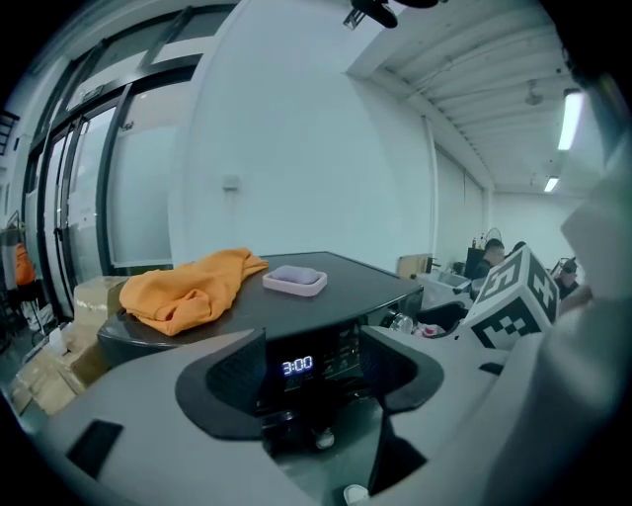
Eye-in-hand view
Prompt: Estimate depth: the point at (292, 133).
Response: ~0.801 m

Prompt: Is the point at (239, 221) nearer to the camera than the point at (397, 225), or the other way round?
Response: the point at (239, 221)

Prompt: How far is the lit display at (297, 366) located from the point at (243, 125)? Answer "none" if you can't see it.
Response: ~1.147 m

